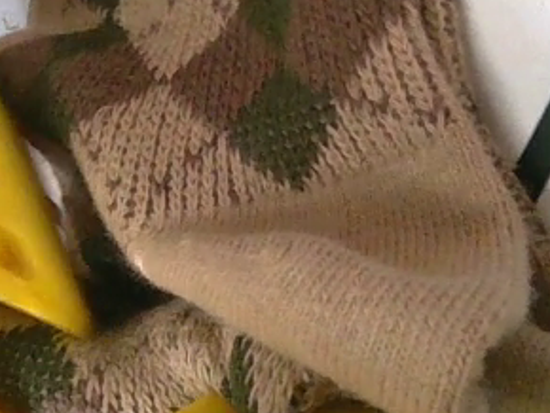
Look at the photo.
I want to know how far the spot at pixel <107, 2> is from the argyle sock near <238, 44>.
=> 1.2 in.
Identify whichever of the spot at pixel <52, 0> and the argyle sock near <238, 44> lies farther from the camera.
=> The spot at pixel <52, 0>.
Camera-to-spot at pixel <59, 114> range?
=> 4.0 in.
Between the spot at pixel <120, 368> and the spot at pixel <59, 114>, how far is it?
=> 1.4 in.
